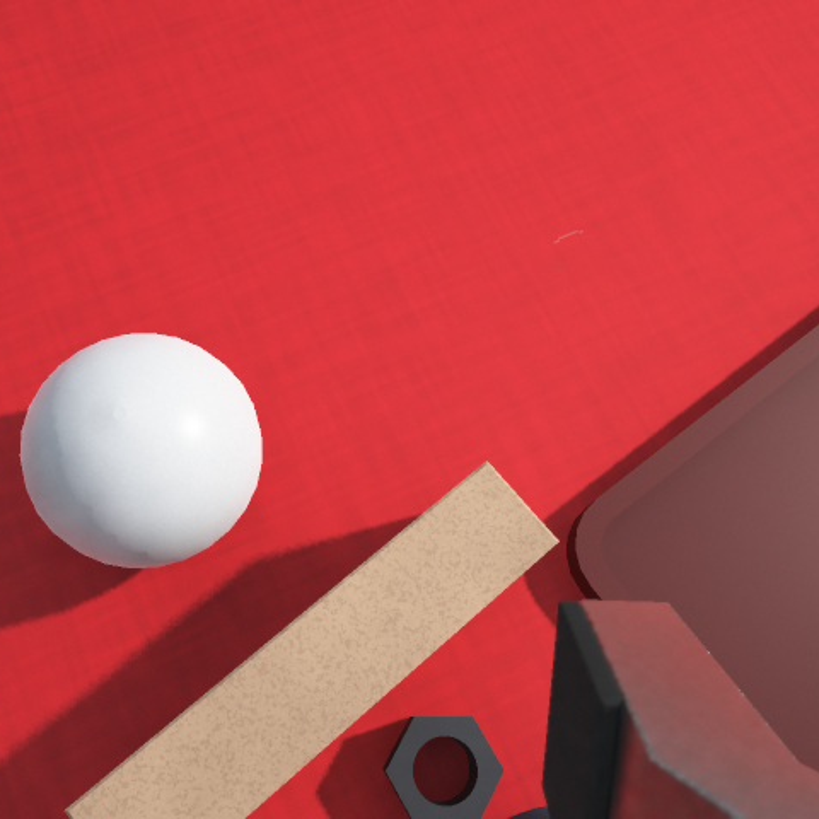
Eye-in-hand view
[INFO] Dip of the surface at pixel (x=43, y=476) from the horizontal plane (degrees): 50
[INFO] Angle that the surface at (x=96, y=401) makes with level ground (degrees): 11
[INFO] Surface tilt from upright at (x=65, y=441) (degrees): 63
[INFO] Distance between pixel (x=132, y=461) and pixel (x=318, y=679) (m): 0.063
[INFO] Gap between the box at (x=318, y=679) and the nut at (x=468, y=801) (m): 0.009
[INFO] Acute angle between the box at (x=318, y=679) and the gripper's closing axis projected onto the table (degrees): 42
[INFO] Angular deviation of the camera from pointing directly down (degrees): 20
